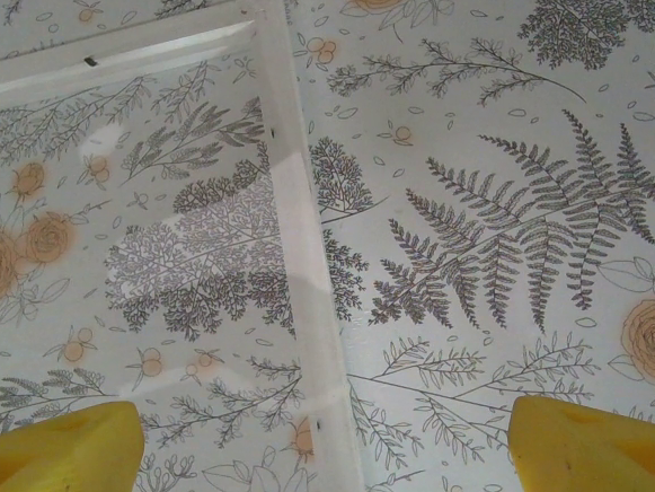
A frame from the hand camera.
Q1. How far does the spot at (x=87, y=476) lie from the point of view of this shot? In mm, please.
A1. 72 millimeters or so.

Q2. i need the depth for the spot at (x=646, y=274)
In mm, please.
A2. Approximately 210 millimeters.

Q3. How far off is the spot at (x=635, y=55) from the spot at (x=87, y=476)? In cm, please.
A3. About 28.4 centimeters apart.

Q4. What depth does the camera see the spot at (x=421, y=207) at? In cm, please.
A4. The depth is 22.8 centimeters.

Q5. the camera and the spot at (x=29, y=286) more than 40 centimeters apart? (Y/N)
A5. N

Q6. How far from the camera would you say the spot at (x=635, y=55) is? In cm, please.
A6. Depth: 22.5 centimeters.

